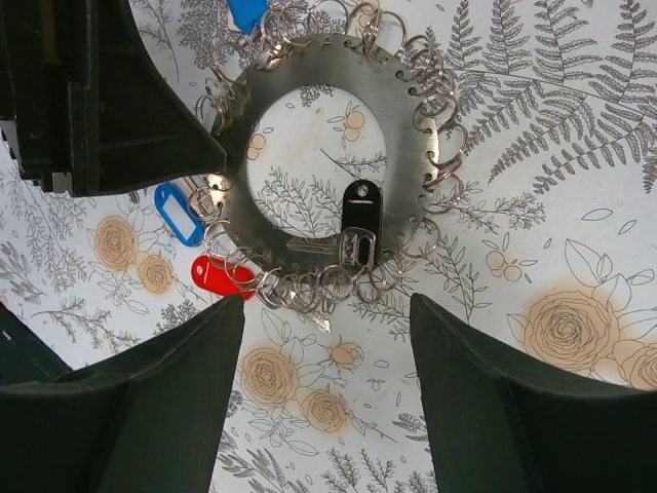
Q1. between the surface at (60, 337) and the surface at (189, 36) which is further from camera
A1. the surface at (60, 337)

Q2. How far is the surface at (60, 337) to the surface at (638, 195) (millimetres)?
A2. 391 mm

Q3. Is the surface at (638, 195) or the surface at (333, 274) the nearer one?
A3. the surface at (638, 195)

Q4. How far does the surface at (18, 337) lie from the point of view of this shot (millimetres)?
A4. 337 mm

